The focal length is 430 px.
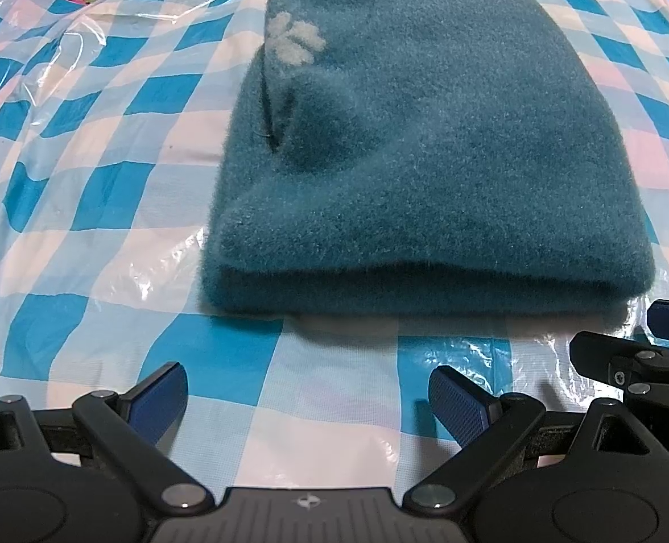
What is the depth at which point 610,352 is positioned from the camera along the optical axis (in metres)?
0.13

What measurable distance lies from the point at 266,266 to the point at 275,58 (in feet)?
0.39

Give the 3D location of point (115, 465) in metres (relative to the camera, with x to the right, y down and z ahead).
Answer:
(-0.039, 0.036, 0.064)

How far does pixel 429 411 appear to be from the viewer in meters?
0.17

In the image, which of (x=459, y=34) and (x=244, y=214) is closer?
(x=244, y=214)

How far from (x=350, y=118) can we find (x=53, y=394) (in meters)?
0.19

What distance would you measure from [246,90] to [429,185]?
5.21 inches

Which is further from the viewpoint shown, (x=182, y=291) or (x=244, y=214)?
(x=182, y=291)

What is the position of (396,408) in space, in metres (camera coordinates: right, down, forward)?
(0.026, 0.056, 0.167)

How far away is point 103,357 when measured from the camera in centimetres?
17.7

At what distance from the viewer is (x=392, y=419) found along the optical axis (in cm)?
16.1

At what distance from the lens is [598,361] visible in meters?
0.13

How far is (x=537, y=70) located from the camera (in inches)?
6.93

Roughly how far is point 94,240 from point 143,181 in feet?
0.17

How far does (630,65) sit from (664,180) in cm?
16.9

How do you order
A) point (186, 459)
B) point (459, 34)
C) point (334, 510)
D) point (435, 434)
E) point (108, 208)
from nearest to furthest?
point (334, 510), point (186, 459), point (435, 434), point (459, 34), point (108, 208)

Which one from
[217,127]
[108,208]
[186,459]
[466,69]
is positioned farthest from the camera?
[217,127]

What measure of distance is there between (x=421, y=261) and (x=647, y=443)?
0.376 feet

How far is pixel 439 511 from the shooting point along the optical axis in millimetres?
57

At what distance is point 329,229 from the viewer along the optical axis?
6.21 inches

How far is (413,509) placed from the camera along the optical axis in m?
0.06

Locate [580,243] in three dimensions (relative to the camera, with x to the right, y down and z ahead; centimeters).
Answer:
(10.4, -1.2, 15.7)

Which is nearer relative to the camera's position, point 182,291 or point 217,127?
point 182,291
